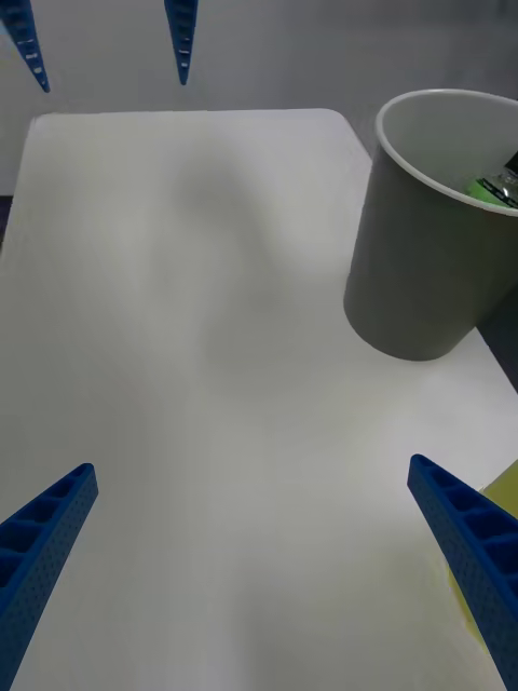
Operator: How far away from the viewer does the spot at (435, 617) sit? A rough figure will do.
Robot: The distance from the camera to the spot at (435, 617) is 352 mm.
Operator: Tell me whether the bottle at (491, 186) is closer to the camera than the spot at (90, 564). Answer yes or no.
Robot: no
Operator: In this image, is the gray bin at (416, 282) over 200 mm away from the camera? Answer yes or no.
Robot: yes
